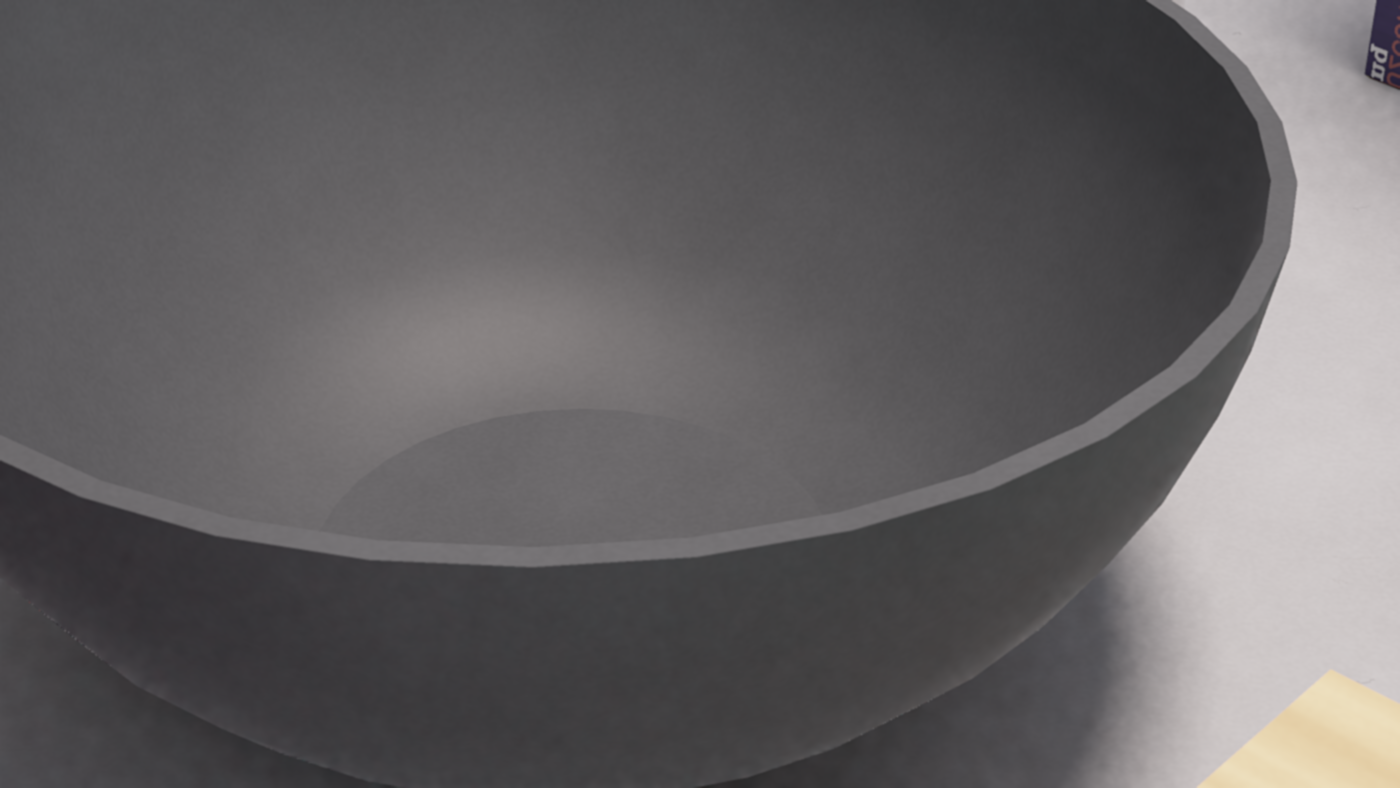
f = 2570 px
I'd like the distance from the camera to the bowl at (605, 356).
~37.6 cm
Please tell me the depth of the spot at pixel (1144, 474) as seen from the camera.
~26.5 cm
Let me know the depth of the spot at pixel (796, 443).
~36.0 cm
